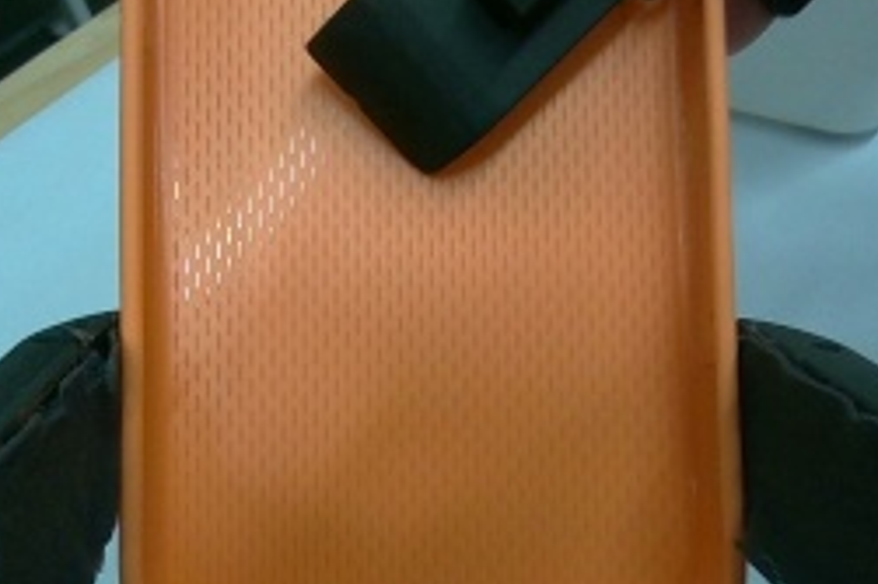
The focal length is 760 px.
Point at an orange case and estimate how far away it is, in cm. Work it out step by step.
Position in the image: (432, 452)
Opposite edges: (124, 304), (729, 304)
Size in pixels = 729 - 124 = 605 px
Real size ≈ 7.1 cm
Depth = focal length * real size / size in pixels = 760 * 7.1 / 605 = 8.9 cm
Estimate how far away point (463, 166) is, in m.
0.097
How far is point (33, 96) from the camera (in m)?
0.447
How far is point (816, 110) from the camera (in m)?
0.280
